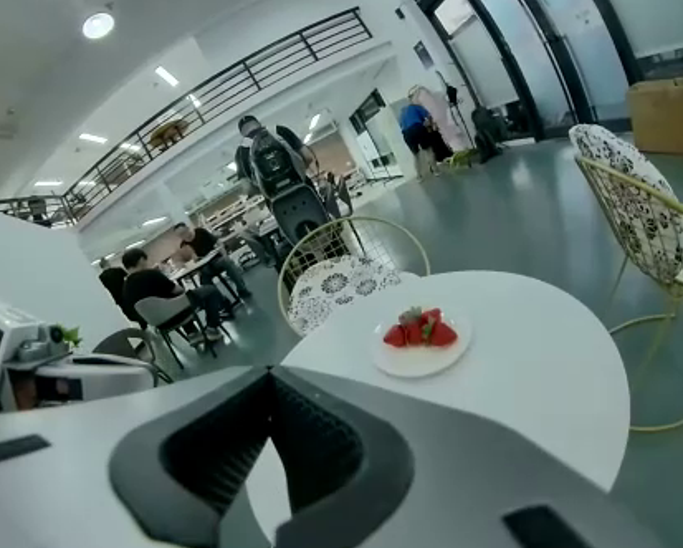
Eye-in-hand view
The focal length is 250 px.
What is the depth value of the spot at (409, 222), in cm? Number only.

305.7

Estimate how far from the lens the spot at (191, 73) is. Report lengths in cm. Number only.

333.8

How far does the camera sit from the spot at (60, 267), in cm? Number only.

194.9

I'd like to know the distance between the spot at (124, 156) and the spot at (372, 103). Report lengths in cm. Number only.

567.6

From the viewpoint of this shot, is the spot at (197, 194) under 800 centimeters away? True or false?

True

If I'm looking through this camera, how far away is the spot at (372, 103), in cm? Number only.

511.7

